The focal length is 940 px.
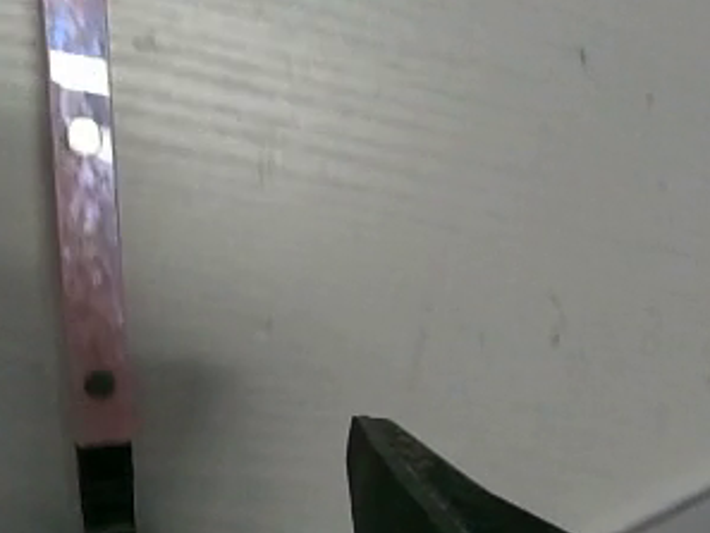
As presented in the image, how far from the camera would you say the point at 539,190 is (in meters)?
0.21

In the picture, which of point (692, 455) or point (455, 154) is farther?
point (692, 455)

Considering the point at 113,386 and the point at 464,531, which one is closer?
the point at 464,531

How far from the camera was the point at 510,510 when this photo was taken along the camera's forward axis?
10.5 centimetres

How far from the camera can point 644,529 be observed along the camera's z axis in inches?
9.31

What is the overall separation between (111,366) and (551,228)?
100 millimetres

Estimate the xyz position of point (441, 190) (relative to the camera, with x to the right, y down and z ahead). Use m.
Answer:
(0.017, -0.016, 0.205)

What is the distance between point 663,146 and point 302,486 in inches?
4.28

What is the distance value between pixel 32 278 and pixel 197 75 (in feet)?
0.17

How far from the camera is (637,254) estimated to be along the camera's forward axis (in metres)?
0.23

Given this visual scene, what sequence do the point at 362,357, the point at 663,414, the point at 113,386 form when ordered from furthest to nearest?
the point at 663,414, the point at 362,357, the point at 113,386

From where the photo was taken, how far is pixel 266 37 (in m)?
0.19

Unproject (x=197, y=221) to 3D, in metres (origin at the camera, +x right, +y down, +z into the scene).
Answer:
(-0.032, -0.009, 0.186)

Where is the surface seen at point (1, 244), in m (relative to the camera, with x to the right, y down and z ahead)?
(-0.068, -0.004, 0.172)

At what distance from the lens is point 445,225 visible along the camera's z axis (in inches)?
8.12

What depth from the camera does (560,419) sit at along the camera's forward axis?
0.23 m

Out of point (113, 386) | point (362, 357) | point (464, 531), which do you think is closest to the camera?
point (464, 531)

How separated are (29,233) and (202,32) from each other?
5.1 cm

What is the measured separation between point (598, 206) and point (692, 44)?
0.04 metres

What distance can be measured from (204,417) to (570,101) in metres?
0.10

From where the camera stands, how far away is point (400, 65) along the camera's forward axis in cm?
19.7

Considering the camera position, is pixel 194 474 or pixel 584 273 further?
pixel 584 273

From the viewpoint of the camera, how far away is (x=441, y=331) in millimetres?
210
